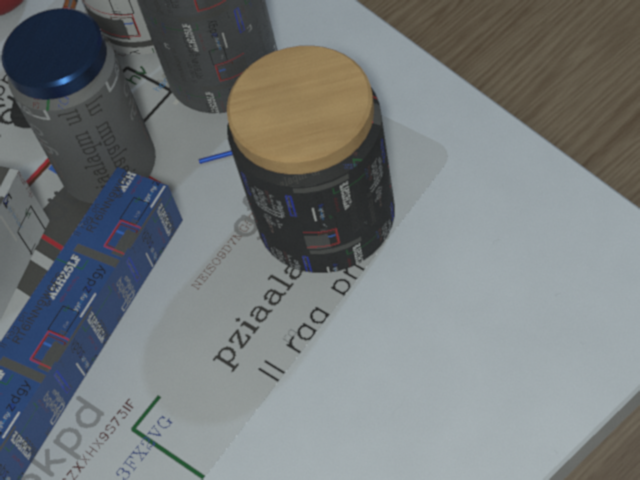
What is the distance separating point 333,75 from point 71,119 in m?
0.163

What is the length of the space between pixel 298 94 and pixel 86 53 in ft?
0.431

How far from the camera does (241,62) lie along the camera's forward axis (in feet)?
2.612

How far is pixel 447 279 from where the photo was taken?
748 mm

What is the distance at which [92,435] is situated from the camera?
0.725m

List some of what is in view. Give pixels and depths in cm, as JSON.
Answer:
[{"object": "jar", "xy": [76, 100], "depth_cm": 71.9}]

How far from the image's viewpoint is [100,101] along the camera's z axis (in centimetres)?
72.9

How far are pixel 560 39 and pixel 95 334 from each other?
134.9 centimetres

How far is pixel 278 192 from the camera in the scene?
0.683m

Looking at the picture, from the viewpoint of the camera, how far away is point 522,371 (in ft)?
2.328

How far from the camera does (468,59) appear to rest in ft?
6.336

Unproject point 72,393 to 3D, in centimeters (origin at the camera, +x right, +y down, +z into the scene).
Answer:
(-15.0, 9.3, 73.7)

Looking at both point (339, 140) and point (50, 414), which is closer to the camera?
point (339, 140)

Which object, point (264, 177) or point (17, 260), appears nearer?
point (264, 177)

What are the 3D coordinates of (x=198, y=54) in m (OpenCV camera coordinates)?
(-0.078, -0.118, 0.779)

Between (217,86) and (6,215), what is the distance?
6.35 inches

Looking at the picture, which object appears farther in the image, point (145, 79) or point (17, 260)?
point (145, 79)

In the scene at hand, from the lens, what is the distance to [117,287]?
2.443ft
